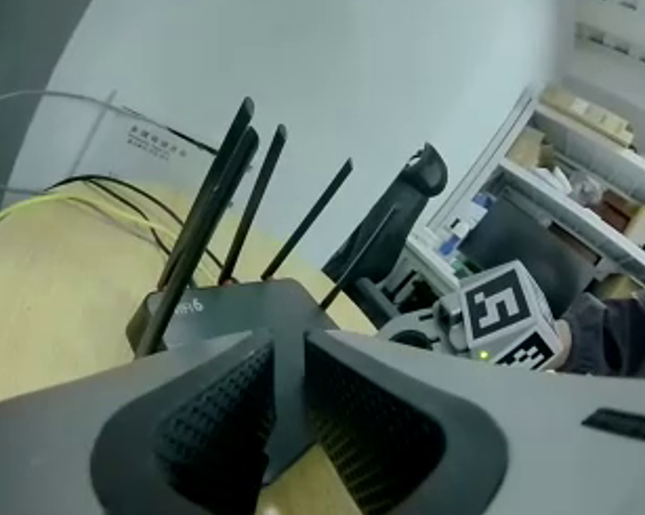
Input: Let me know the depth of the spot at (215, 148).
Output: Approximately 556 millimetres.
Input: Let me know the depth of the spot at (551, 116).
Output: Approximately 1679 millimetres.
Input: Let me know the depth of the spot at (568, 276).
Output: Approximately 1457 millimetres.
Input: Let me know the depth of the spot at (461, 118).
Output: Approximately 1506 millimetres.
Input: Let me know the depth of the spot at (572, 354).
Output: Approximately 280 millimetres.
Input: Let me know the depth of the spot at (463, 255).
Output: Approximately 1750 millimetres.
